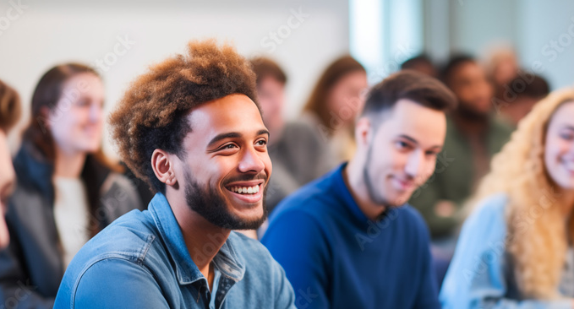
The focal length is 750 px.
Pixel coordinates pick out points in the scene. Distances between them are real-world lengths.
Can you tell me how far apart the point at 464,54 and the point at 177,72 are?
440 centimetres

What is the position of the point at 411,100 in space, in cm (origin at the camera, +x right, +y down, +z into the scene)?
(39, -17, 238)

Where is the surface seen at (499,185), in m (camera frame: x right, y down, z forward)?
(0.85, 0.12, 3.00)

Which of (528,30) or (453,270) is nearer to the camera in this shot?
(453,270)

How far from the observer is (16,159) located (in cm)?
296

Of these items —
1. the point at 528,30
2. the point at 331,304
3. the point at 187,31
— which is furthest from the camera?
the point at 528,30

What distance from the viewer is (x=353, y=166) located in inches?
95.4

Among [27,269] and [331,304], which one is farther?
[27,269]

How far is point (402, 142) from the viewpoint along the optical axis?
2.37 metres

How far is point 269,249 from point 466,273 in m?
0.86

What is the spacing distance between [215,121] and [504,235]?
151cm

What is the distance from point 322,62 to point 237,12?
88 centimetres

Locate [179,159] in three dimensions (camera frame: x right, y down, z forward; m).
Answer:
(-0.23, 0.01, 1.63)

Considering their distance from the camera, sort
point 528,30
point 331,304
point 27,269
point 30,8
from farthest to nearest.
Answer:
point 528,30, point 30,8, point 27,269, point 331,304

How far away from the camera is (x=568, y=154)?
2875 mm

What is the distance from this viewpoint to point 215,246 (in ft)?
5.44

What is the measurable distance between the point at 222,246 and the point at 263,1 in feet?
13.3

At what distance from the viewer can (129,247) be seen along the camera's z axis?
149 centimetres

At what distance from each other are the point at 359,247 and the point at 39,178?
1.36 meters

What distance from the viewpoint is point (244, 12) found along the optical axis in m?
5.43

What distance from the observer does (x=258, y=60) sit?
184 inches

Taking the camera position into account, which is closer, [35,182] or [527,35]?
[35,182]

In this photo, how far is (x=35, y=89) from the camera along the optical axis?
3021 millimetres
